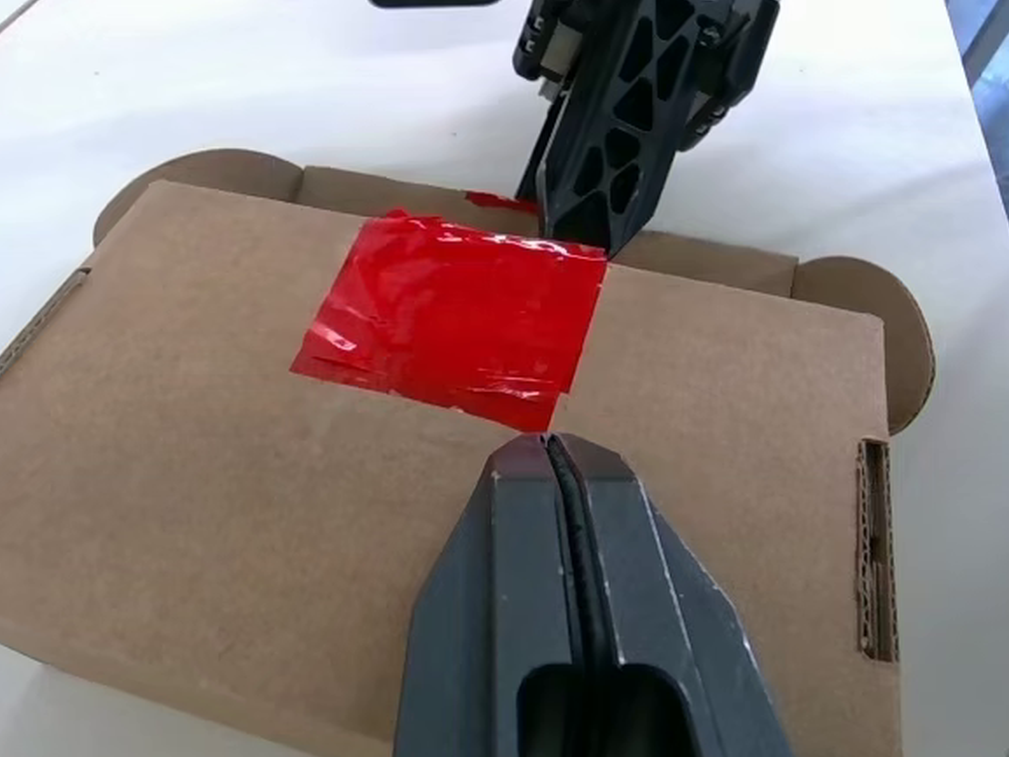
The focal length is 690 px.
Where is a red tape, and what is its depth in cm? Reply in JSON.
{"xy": [446, 315], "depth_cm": 11.9}
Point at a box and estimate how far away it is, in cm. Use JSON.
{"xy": [201, 527], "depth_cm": 9.8}
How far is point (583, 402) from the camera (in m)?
0.110
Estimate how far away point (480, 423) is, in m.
0.106
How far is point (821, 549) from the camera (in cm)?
9.6
